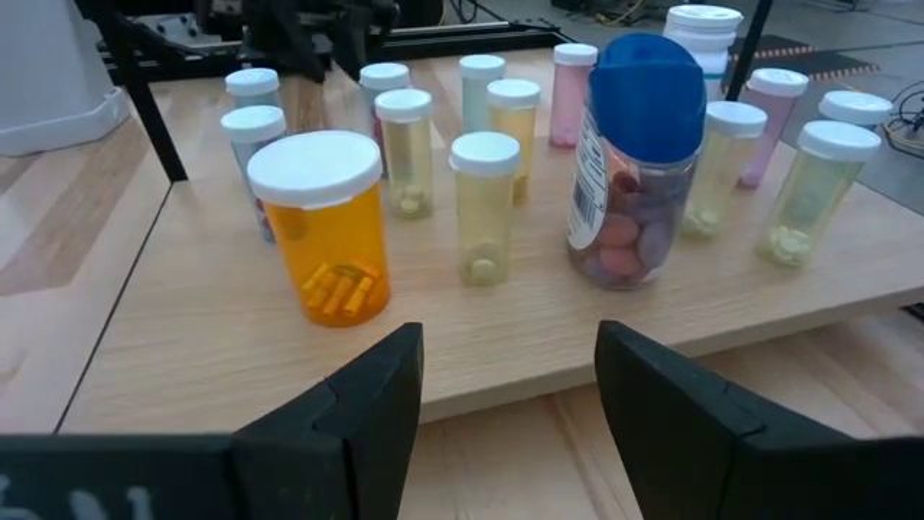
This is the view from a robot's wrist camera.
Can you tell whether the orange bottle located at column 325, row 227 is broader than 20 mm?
yes
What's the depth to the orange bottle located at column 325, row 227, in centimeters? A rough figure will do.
about 16 cm
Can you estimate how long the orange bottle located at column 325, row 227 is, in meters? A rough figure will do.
about 0.08 m
